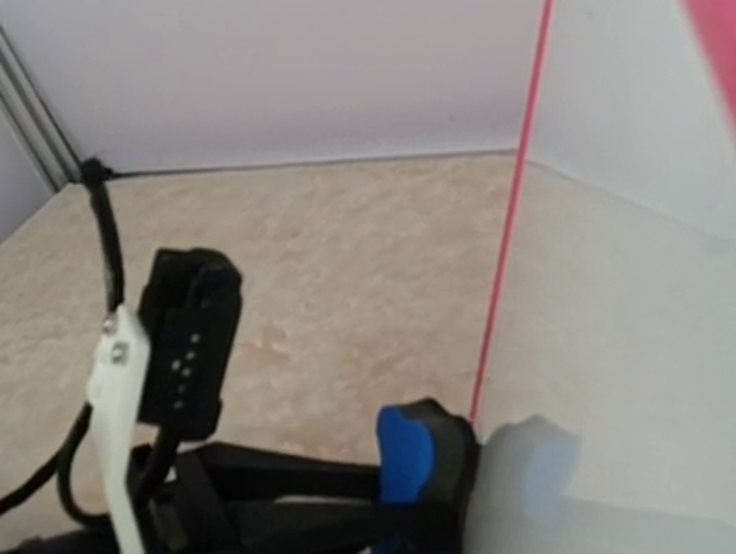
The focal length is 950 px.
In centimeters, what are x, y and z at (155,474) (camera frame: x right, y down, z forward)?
(-6.6, 6.1, 28.7)

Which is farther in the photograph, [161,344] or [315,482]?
[315,482]

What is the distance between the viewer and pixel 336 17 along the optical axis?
0.709m

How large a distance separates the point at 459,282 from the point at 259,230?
0.619ft

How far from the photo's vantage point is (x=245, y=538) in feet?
0.901

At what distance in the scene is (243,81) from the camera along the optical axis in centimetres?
79.9

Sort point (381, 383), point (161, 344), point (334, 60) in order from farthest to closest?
point (334, 60) > point (381, 383) > point (161, 344)

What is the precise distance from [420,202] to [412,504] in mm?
330

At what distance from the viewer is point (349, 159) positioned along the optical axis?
70.8cm

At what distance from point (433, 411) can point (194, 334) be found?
0.093 metres

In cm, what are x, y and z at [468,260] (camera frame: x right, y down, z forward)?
(5.8, -1.0, 54.5)

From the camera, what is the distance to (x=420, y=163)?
662mm

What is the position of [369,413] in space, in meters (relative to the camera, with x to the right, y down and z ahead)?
(0.001, 0.068, 0.469)

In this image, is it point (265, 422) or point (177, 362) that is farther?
point (265, 422)

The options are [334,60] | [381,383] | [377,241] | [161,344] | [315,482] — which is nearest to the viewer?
[161,344]

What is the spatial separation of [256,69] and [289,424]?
0.391m

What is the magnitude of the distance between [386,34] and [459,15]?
6.4 cm

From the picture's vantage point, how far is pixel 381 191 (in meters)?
0.647

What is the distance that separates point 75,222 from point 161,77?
0.153 metres

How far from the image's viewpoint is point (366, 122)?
765mm

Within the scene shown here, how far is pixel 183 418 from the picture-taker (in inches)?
10.71

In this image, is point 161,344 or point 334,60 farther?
point 334,60

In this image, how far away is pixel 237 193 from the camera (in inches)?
28.63
